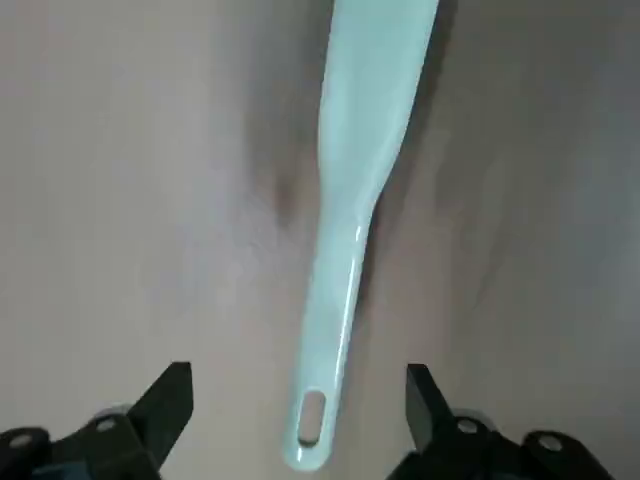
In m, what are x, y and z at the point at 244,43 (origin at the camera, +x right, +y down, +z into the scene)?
(-0.039, -0.102, 0.195)

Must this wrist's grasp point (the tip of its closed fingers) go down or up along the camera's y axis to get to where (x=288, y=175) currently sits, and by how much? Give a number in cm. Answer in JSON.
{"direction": "up", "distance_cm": 9.0}

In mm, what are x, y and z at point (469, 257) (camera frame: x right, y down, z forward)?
(88, 7, 230)

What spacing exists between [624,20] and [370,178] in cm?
14.6

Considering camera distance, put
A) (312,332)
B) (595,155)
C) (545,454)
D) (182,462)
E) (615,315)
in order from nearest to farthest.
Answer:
(545,454)
(312,332)
(595,155)
(615,315)
(182,462)

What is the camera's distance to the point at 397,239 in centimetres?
22.8

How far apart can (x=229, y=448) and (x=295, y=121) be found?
9.67 inches

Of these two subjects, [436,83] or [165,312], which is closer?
[436,83]

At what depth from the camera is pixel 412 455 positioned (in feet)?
0.263

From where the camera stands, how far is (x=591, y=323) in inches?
9.50

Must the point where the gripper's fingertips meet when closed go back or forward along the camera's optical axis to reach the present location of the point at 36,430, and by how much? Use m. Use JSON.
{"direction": "back", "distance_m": 0.059}

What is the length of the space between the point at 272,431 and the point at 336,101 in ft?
0.786

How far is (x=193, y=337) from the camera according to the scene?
26.1cm

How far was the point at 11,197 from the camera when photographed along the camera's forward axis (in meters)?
0.231

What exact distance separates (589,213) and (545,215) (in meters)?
0.024

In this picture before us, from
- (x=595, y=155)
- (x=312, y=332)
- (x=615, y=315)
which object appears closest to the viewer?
(x=312, y=332)

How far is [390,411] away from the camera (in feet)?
0.902

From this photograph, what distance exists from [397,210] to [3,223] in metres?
0.240

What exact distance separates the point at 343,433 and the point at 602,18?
0.291 m

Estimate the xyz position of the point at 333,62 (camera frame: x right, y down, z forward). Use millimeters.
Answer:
(5, -74, 156)

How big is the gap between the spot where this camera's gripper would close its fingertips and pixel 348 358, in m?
0.110

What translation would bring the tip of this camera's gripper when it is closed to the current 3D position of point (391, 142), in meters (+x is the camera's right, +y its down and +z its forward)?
(0.037, -0.094, 0.006)

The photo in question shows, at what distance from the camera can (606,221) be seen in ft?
0.715

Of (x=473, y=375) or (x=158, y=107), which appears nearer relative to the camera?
(x=158, y=107)

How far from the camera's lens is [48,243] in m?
0.241

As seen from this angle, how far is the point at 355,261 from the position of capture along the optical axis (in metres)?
0.176

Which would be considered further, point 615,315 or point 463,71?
point 615,315
